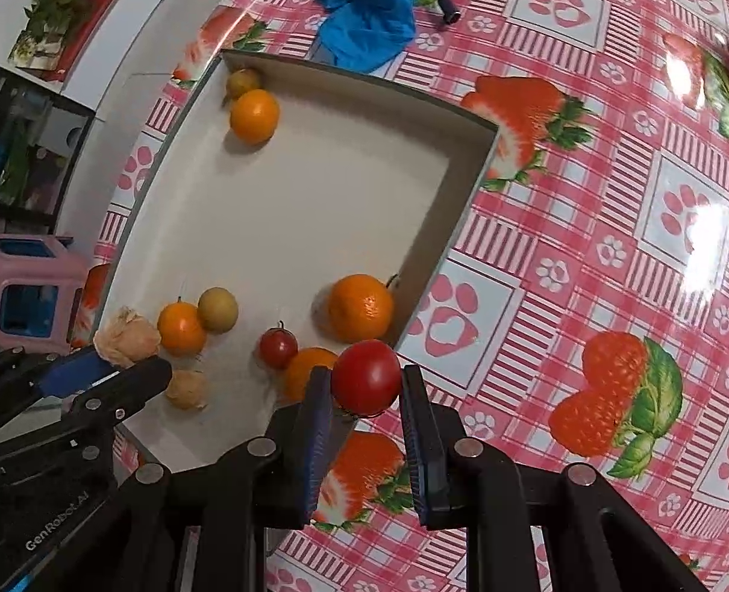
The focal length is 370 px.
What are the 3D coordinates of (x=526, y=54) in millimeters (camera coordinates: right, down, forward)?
(107, -158, 190)

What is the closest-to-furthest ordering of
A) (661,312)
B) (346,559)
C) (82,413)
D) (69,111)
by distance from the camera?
(82,413), (661,312), (346,559), (69,111)

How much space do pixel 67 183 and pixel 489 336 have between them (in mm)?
1605

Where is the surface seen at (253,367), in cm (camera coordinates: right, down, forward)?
(-7.1, 4.6, 22.8)

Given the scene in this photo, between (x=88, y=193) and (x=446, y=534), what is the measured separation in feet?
4.921

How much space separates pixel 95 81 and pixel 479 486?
62.93 inches

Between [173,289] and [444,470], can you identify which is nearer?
[444,470]

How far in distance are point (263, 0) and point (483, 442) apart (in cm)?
35.0

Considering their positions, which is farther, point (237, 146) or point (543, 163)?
point (237, 146)

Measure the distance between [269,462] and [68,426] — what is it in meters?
0.091

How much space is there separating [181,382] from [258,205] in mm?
129

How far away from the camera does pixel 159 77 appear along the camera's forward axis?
1010 mm

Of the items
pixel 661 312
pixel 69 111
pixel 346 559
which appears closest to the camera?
pixel 661 312

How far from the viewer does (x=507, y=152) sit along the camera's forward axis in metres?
0.194

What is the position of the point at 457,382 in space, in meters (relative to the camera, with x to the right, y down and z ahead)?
(0.051, 0.048, 0.197)

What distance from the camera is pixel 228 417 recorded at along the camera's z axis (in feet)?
0.765

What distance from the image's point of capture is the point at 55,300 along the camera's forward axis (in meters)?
0.895

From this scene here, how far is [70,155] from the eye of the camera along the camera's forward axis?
40.70 inches

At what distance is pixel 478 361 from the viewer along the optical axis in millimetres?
195

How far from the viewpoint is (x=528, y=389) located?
18.6 cm

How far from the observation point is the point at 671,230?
0.538 ft

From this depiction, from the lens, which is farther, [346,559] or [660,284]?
[346,559]

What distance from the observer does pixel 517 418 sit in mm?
187
